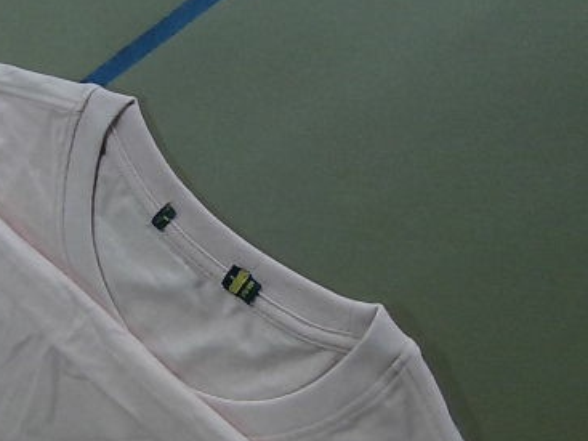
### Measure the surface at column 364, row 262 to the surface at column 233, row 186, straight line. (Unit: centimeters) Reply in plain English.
Going straight from the surface at column 364, row 262 to the surface at column 233, row 186 covers 7.0 cm.

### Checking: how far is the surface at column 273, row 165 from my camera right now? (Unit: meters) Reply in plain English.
Relative to the camera, the surface at column 273, row 165 sits at a depth of 0.334 m.

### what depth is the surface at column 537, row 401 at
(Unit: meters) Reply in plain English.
In this image, the depth of the surface at column 537, row 401 is roughly 0.301 m.

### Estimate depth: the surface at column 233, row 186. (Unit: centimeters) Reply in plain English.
From the viewpoint of this photo, the surface at column 233, row 186 is 34.0 cm away.

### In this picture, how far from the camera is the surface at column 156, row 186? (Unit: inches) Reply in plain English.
The camera is separated from the surface at column 156, row 186 by 13.8 in.

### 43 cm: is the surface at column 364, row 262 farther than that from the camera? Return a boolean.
False

